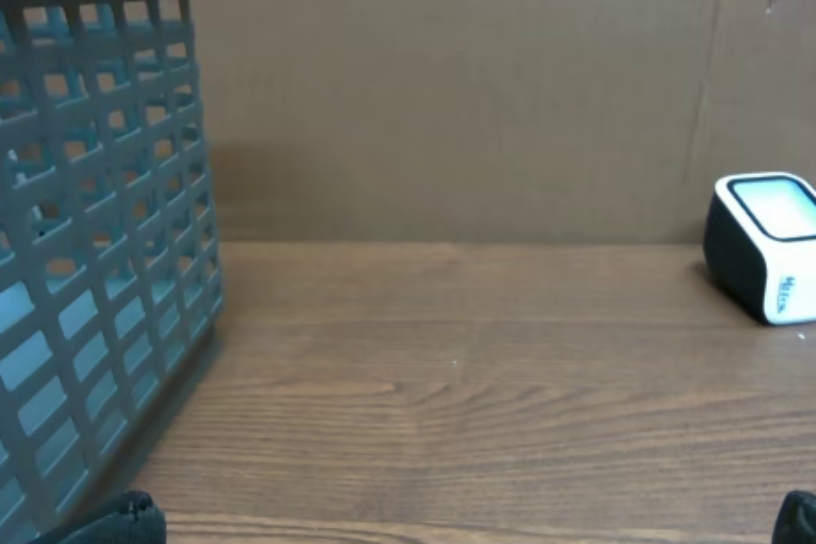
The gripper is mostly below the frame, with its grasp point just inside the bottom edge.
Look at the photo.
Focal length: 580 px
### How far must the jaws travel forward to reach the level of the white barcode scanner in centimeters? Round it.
35 centimetres

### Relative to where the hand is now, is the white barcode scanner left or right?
Right

